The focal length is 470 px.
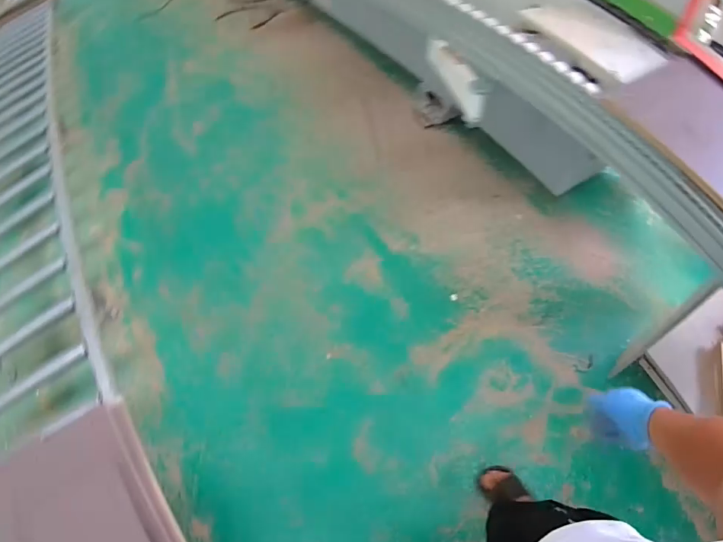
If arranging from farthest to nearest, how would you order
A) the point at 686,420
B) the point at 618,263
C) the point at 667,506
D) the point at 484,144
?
the point at 484,144, the point at 618,263, the point at 667,506, the point at 686,420

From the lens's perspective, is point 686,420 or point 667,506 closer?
point 686,420

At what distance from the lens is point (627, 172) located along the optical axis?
0.807m

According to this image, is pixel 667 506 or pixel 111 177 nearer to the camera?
pixel 667 506

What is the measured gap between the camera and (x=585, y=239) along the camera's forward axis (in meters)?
1.732

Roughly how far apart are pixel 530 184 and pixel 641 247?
54.0cm

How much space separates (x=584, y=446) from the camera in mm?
1320

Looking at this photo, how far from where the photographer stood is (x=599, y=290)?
163.2 centimetres

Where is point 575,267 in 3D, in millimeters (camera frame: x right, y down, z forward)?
(825, -24, 1678)

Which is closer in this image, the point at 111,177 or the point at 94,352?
the point at 94,352

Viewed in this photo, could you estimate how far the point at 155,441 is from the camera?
1352 millimetres

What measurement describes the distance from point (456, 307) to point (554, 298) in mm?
382

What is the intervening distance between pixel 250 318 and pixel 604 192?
4.919 ft

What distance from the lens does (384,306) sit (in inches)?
62.46

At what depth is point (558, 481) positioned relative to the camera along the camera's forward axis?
1280mm

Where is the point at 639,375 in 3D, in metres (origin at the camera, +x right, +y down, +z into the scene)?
(0.988, 0.362, 1.419)

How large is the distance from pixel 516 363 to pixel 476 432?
280 millimetres

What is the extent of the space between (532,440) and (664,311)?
0.774 meters

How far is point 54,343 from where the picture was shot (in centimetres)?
156.1

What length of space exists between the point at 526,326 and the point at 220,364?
105.1cm

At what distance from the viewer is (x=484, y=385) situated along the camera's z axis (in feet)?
4.711

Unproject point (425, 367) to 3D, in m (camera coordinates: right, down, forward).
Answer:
(0.203, 0.310, 1.462)

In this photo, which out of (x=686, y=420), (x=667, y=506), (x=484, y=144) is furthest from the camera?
(x=484, y=144)
